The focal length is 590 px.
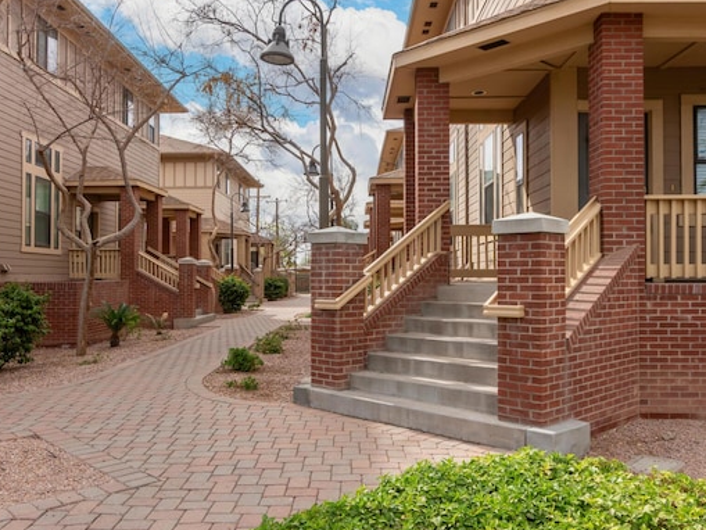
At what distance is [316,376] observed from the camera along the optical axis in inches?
271

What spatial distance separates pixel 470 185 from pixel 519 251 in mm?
10461

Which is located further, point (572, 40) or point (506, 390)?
point (572, 40)

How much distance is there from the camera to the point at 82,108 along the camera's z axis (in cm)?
1620

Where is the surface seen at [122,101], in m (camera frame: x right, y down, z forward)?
(-7.18, -5.08, 18.10)

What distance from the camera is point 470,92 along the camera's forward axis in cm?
968

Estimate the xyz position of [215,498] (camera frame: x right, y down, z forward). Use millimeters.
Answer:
(-949, 1613, 4055)

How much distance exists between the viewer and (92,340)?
12.9 metres

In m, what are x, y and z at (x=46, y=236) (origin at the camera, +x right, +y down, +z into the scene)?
(-7.84, -0.73, 14.82)

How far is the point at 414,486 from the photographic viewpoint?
3.67m

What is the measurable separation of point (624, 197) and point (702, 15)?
2.25 meters

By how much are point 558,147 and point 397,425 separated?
486cm

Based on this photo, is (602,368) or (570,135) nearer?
(602,368)

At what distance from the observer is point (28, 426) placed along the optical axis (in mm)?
5872

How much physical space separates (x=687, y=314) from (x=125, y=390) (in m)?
6.75

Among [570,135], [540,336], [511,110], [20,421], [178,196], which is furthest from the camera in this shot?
[178,196]

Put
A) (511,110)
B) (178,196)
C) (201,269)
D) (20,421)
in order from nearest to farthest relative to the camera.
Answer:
(20,421)
(511,110)
(201,269)
(178,196)

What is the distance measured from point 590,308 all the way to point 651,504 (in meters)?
2.44

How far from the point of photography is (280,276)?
3797cm

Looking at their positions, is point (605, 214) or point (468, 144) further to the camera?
point (468, 144)

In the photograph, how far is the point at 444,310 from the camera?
25.0ft

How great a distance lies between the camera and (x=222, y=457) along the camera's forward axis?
4961 mm

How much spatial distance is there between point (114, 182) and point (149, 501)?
42.7ft
